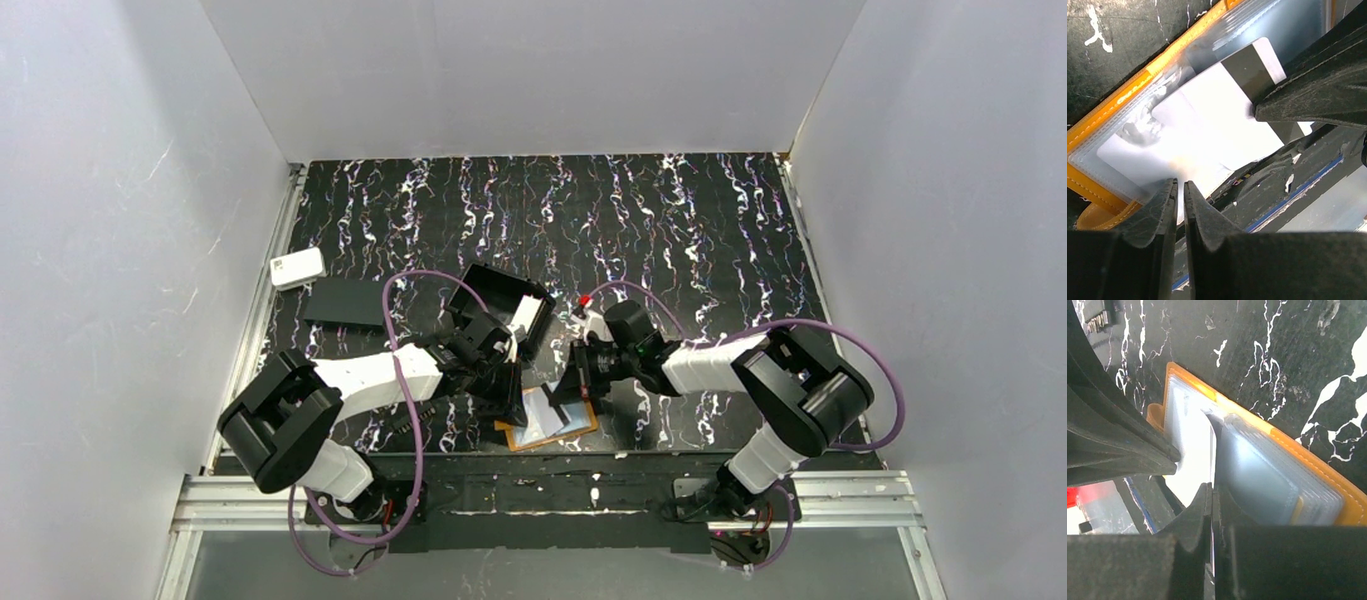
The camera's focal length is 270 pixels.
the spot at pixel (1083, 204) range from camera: 13 cm
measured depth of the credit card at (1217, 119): 13 cm
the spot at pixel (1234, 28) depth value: 11 cm
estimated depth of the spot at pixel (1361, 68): 10 cm
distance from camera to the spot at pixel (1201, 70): 12 cm
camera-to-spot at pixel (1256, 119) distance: 13 cm
